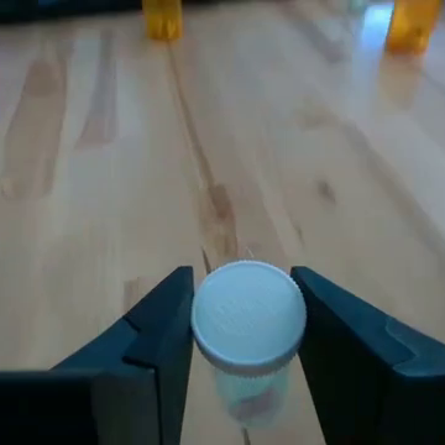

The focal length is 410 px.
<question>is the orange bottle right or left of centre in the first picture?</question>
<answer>right</answer>
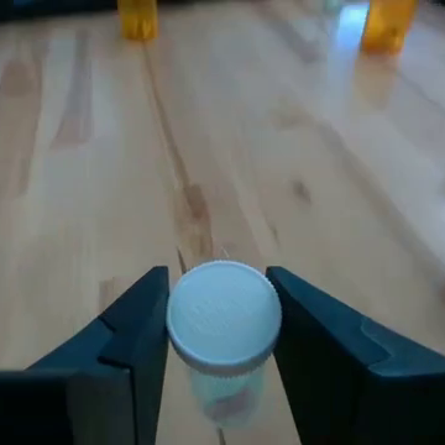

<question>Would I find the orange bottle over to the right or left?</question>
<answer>right</answer>
